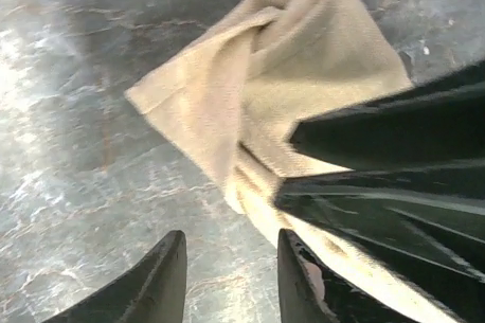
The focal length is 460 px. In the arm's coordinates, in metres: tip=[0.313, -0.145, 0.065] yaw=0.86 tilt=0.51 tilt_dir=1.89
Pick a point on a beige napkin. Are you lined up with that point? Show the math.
Beige napkin: at (295, 58)
Spot straight below the gripper: (194, 170)
Error right in the picture: about 0.035 m
Error up in the picture: about 0.050 m
Picture right, in the arm's axes = (cos(yaw), sin(yaw)) = (cos(0.86), sin(0.86)) = (0.652, 0.758)
Picture up, in the arm's axes = (-sin(yaw), cos(yaw)) = (-0.758, 0.652)
Move = error right * picture right + error up * picture up = 0.035 * (0.652, 0.758) + 0.050 * (-0.758, 0.652) = (-0.015, 0.059) m
Target = tip + move = (0.313, -0.145) + (-0.015, 0.059) = (0.298, -0.086) m
Length of the move = sqrt((-0.015)^2 + 0.059^2) = 0.061 m
Lined up (within 0.02 m)? 0.061 >= 0.02, so no
